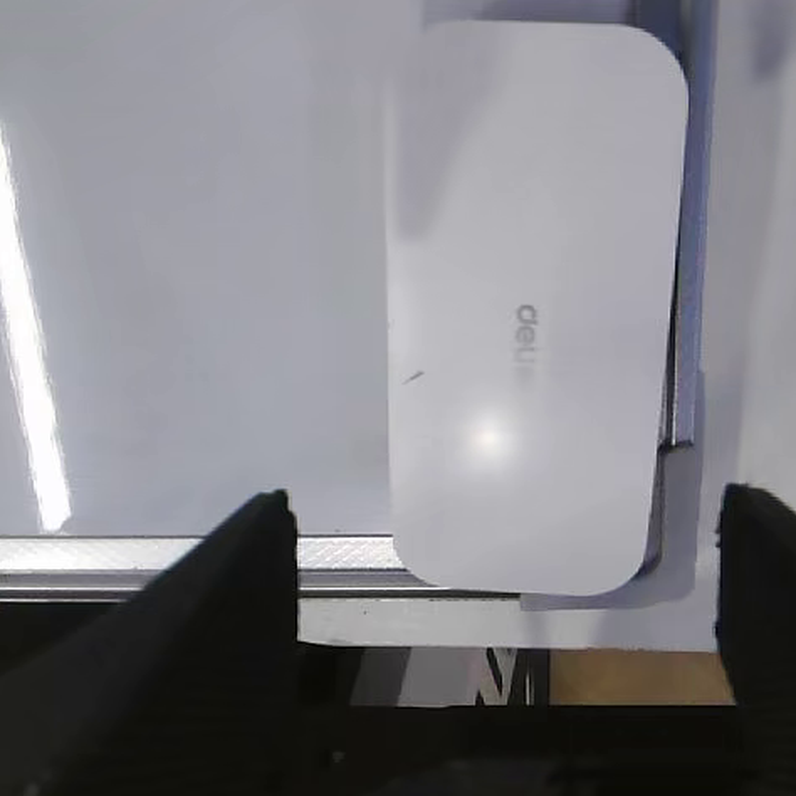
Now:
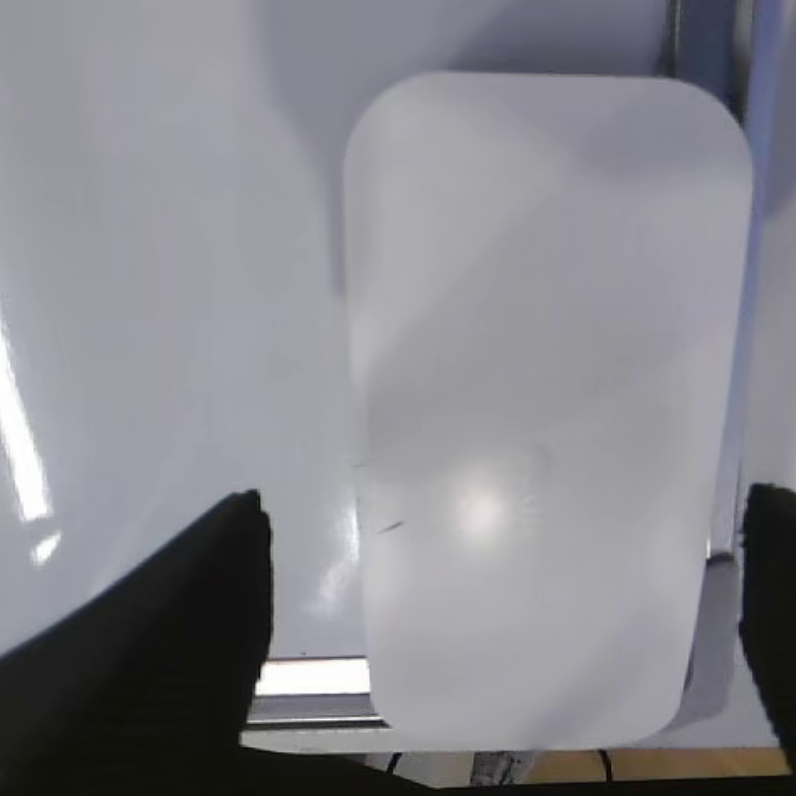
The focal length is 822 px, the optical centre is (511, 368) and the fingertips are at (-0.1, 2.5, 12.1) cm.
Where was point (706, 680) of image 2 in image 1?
[672, 564]
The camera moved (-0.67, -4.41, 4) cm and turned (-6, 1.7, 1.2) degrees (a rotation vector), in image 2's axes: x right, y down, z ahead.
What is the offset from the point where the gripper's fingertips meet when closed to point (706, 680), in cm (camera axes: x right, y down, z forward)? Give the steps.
Same point in image 1: (672, 564)
Lens distortion: small
With the camera's turn undone = (672, 564) rotated by (6, -1.7, -1.2) degrees = (647, 471)
Parallax in y = 471 - 680 = -209 px
Pixels from centre = 471 - 368 = 103 px
Depth = (focal length × move down - pixels from centre × move ahead) / parallax = (822 × (-4.41) - 103 × 4) / (-209) = (-3625.02 - 412) / (-209) = -4037.02 / (-209) = 19.3 cm
Right of the camera = (x - centre x) × depth / focal length = (706 - 511) × 19.3 / 822 = 4.6 cm
Down from the camera = (y - centre y) × depth / focal length = (680 - 368) × 19.3 / 822 = 7.3 cm
Offset = (right, down, depth) - fingertips = (4.6, 7.3, 19.3) - (-0.1, 2.5, 12.1) = (4.7, 4.8, 7.2) cm
Would the fingertips close on that exact spot? no
